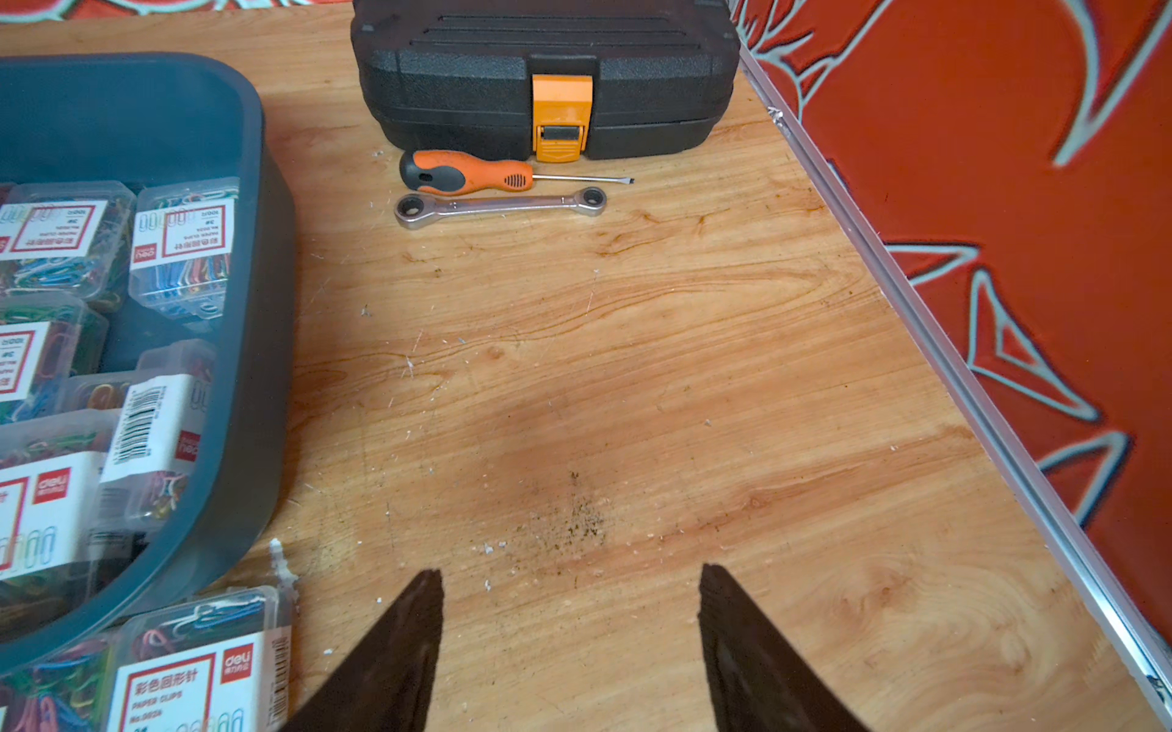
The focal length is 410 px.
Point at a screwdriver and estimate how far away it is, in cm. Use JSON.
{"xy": [437, 171], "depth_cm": 26.0}
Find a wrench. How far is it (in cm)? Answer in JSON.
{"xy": [421, 209], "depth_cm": 26.7}
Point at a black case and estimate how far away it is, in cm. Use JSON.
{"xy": [449, 57], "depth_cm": 23.4}
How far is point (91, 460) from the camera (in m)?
0.149
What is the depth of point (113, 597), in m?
0.117
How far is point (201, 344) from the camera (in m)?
0.171
